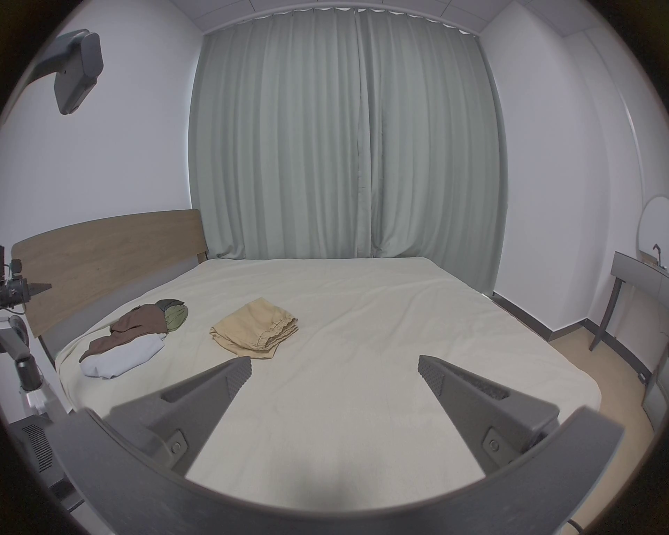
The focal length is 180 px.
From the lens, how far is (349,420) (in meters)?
0.289

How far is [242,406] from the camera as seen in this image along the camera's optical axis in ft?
1.019

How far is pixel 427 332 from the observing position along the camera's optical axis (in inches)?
21.11

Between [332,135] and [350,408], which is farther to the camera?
[332,135]

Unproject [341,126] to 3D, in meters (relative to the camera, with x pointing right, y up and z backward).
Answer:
(0.066, 1.097, -1.171)

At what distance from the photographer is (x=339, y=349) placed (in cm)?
48.3

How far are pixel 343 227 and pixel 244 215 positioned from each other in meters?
0.845

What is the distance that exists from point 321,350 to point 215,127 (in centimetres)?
182.8

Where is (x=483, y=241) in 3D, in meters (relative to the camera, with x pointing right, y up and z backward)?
(1.342, 0.246, -1.323)

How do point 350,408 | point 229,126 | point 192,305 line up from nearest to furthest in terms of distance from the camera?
point 350,408, point 192,305, point 229,126

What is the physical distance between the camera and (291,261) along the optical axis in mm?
1414

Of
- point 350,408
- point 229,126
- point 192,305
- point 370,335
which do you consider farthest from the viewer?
point 229,126

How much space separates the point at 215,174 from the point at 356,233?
1.304m

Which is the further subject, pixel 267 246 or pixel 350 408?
pixel 267 246

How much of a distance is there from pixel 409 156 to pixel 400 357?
54.20 inches

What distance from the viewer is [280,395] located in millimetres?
346

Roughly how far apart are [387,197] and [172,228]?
66.03 inches

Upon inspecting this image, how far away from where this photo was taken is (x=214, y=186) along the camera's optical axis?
4.214ft

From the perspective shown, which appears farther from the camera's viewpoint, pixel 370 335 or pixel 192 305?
pixel 192 305

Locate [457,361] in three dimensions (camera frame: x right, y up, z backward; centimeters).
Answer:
(33.6, -25.1, -39.6)

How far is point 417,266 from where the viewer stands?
1217mm

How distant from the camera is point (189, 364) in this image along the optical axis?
40.2 centimetres

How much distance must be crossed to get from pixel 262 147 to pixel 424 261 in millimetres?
1576
